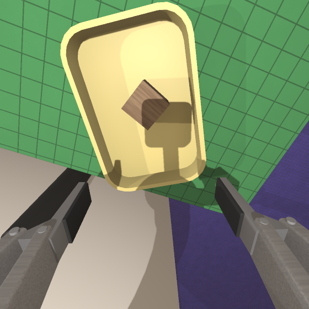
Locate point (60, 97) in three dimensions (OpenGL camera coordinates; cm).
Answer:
(-15.3, 9.2, -28.5)

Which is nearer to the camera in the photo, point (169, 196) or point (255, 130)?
point (255, 130)

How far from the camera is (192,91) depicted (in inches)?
9.94

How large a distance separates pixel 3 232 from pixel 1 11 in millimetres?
585

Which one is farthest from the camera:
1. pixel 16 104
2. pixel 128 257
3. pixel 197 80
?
pixel 128 257

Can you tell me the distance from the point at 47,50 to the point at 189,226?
1353 mm

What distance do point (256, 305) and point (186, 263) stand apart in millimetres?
957

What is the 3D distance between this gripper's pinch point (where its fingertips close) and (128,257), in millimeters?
568

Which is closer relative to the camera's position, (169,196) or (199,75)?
(199,75)

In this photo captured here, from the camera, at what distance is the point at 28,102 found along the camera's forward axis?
0.948 feet

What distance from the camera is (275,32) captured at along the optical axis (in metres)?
0.247

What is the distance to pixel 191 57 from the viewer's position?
0.225 m

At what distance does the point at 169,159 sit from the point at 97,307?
17.59 inches

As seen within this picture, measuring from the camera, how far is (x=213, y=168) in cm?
33.5

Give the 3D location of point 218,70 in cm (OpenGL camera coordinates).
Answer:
(9.7, 12.8, -26.6)

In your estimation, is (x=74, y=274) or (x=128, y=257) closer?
(x=74, y=274)

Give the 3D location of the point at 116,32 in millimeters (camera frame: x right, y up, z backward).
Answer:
(-53, 170, -246)

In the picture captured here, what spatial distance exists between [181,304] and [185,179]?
2077 mm

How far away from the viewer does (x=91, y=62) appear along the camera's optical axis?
261mm

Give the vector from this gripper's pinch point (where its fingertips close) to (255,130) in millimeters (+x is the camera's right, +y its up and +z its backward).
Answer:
(175, 70, -156)

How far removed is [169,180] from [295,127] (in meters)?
0.232

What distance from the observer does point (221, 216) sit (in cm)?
129.5

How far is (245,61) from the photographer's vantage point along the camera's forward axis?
0.262m

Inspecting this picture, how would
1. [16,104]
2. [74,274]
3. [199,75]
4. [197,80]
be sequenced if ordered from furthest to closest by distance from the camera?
[74,274] → [16,104] → [199,75] → [197,80]

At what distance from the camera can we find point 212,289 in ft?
5.440

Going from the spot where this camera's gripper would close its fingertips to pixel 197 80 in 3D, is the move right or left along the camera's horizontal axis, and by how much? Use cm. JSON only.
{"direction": "right", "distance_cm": 5.8}

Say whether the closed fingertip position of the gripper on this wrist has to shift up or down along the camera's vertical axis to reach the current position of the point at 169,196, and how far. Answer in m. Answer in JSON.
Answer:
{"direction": "down", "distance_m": 0.056}
